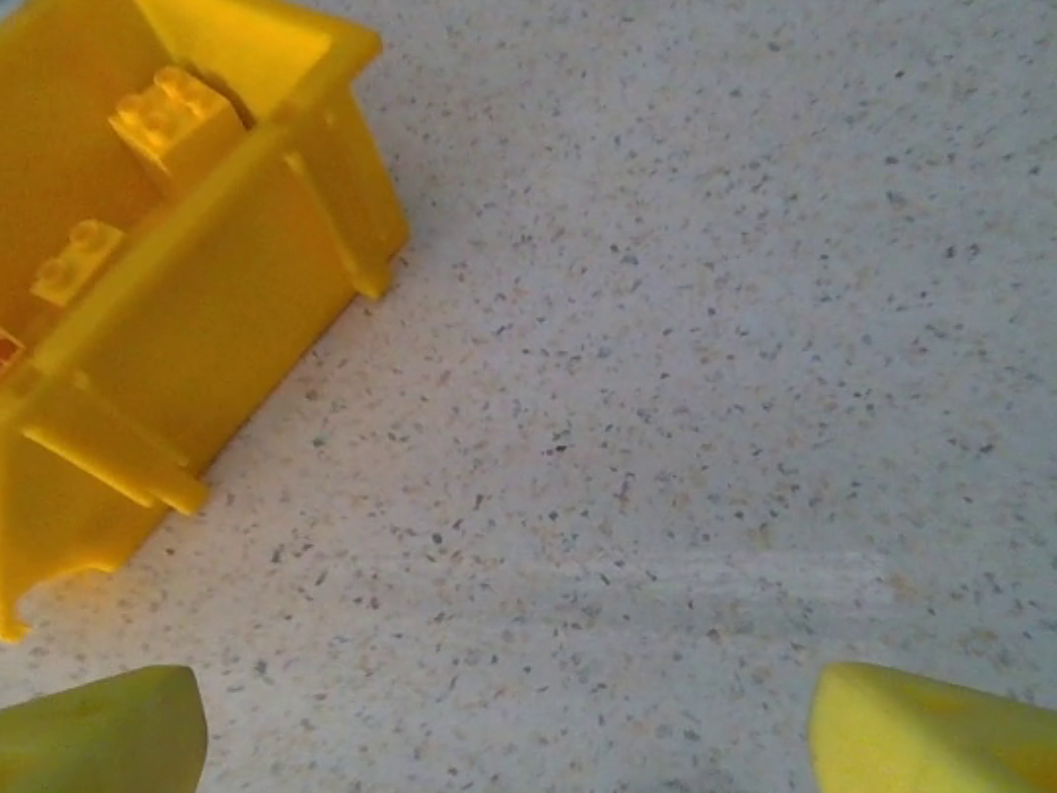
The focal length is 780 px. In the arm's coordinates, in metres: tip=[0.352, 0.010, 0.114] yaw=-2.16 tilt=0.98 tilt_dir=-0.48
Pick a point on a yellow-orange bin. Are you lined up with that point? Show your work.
Yellow-orange bin: at (233, 332)
Spot straight below the gripper: (574, 776)
Offset right in the image ≈ -0.084 m
Offset up in the image ≈ 0.110 m
Image right, in the arm's axes = (cos(yaw), sin(yaw)) = (cos(-2.16), sin(-2.16)) = (-0.556, -0.831)
Image up, in the arm's axes = (-sin(yaw), cos(yaw)) = (0.831, -0.556)
Move = offset right × image right + offset up × image up = -0.084 × (-0.556, -0.831) + 0.110 × (0.831, -0.556) = (0.138, 0.009) m
Target = tip + move = (0.352, 0.010) + (0.138, 0.009) = (0.490, 0.019) m
Length of the move = √(0.138² + 0.009²) = 0.138 m
Lined up (within 0.02 m)? 0.138 ≥ 0.02, so no
